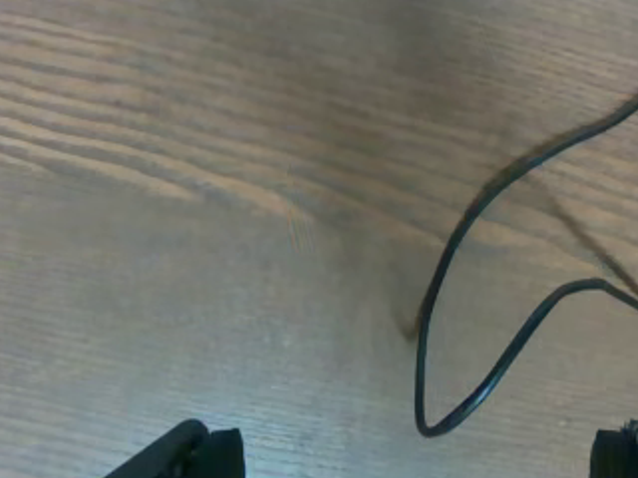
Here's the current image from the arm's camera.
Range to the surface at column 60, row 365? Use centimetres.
around 33.6 centimetres

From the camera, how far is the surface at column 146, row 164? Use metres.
around 0.354 metres

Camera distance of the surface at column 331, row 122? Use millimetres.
around 358 millimetres

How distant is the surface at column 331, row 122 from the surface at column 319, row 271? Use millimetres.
around 83 millimetres

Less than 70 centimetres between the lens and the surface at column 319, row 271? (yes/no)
yes

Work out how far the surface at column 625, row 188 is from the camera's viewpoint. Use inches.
around 13.9 inches

